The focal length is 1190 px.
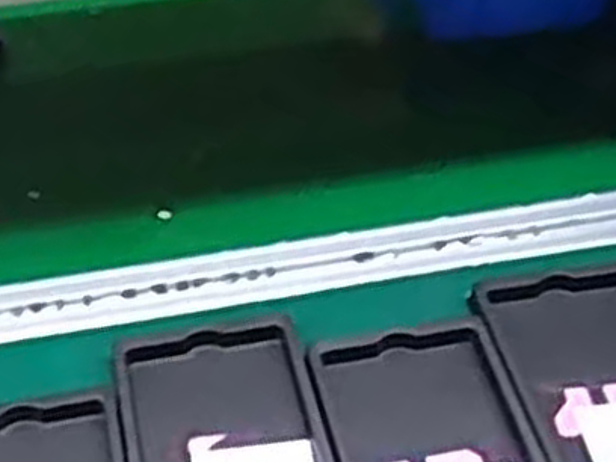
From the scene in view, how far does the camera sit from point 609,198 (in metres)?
0.69

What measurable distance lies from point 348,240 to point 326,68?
15.2cm

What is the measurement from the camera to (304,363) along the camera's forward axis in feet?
1.93

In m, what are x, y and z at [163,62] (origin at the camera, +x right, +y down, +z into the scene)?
(-0.094, -0.110, 0.771)

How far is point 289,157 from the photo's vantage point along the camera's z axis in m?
0.82

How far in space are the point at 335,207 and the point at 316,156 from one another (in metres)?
0.13

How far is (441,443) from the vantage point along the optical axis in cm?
56.5

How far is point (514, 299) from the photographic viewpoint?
62.6 cm

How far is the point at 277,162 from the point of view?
0.83 metres

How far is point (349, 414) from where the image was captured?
573 millimetres

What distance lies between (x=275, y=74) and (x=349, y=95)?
0.05m

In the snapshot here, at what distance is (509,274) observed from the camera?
64.5cm

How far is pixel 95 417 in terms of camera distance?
57.3cm

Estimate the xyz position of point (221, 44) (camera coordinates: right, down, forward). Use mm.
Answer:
(-56, -119, 760)

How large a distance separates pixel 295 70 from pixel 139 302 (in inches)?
8.36

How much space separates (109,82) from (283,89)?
11.5 centimetres

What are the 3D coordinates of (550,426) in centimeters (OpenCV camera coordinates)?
(11.5, 9.3, 57.5)

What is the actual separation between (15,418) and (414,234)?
242 millimetres
